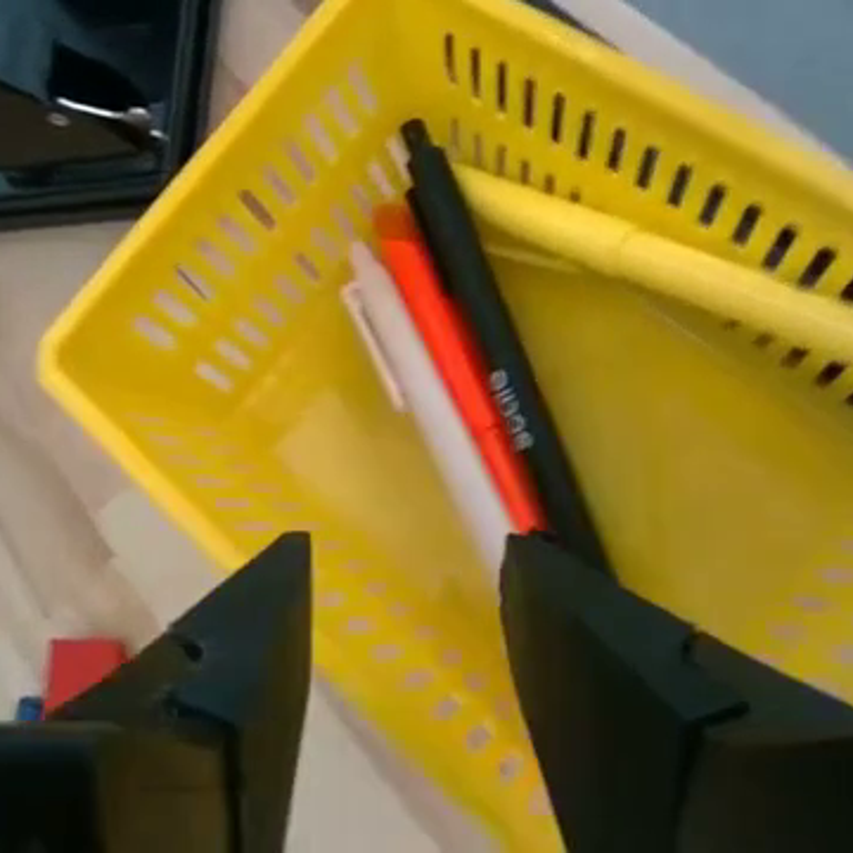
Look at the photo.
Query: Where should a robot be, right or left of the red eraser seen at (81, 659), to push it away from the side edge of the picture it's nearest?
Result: left
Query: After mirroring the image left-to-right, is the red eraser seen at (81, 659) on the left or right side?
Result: right
